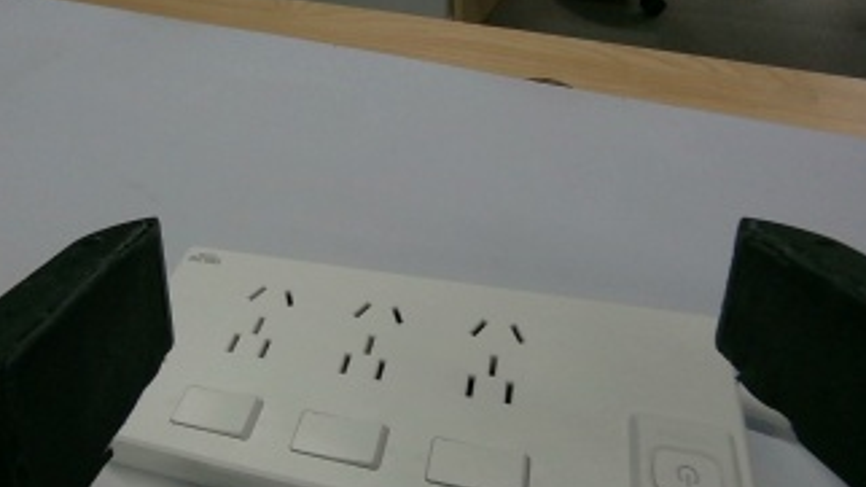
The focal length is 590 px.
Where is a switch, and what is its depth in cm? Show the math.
Pixel: (480, 469)
Opposite edges: (431, 459), (529, 479)
Apparent span = sqrt((529 - 431)^2 + (479 - 459)^2) = 100 px
Physical span: about 2.9 cm
Distance from the camera = focal length * physical span / apparent span = 590 * 2.9 / 100 = 17.1 cm
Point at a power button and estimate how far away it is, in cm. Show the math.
Pixel: (684, 472)
Opposite edges: (653, 469), (721, 483)
Apparent span = sqrt((721 - 653)^2 + (483 - 469)^2) = 69 px
Physical span: about 1.8 cm
Distance from the camera = focal length * physical span / apparent span = 590 * 1.8 / 69 = 15.4 cm
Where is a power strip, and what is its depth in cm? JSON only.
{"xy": [364, 394], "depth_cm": 19.5}
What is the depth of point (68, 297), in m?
0.068
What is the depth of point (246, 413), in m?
0.193
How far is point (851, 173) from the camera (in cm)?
28.0
